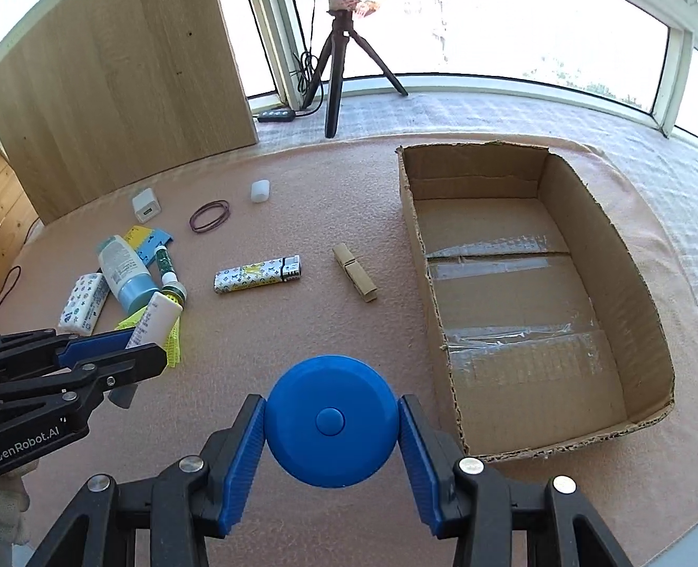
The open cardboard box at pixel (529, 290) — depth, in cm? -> 24.4 cm
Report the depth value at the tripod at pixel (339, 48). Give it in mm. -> 369 mm
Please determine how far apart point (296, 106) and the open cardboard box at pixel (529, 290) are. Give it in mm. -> 471 mm
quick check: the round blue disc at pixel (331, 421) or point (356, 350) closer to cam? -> The round blue disc at pixel (331, 421)
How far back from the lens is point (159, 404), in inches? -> 8.9 in
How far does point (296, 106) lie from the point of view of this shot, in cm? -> 50.3 cm
